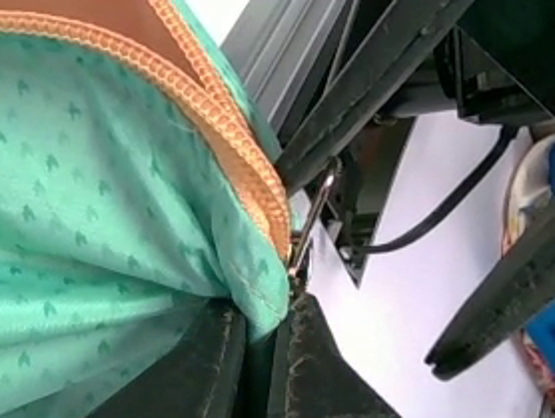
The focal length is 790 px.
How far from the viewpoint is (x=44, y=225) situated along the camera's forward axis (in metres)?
0.135

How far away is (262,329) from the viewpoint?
125mm

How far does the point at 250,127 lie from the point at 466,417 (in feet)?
1.764

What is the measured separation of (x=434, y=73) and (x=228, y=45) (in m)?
0.124

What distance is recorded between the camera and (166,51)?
0.132 m

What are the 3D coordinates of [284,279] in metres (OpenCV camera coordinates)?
(0.001, 0.012, 0.129)

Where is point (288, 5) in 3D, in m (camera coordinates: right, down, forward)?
(0.006, -0.113, 0.438)

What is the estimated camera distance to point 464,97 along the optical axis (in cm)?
42.1

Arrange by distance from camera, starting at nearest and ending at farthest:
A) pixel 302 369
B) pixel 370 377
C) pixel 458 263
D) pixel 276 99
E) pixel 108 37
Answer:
pixel 302 369 < pixel 108 37 < pixel 276 99 < pixel 370 377 < pixel 458 263

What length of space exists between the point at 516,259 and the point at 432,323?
44.6cm

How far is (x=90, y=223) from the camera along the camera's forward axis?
134 mm

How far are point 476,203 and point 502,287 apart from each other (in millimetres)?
553

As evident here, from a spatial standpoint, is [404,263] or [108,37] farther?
[404,263]

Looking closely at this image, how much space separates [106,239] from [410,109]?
0.359 m

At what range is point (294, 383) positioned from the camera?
0.315 ft

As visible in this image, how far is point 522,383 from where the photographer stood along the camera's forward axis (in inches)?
28.81

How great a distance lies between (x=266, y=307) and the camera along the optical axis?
0.126 m

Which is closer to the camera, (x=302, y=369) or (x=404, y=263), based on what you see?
(x=302, y=369)

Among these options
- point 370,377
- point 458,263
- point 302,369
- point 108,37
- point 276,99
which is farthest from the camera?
point 458,263

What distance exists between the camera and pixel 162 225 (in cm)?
13.4

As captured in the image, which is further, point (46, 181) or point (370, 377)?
point (370, 377)

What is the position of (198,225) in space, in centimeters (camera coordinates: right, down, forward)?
(-1.3, 0.3, 13.5)

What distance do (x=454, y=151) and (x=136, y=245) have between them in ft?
1.703
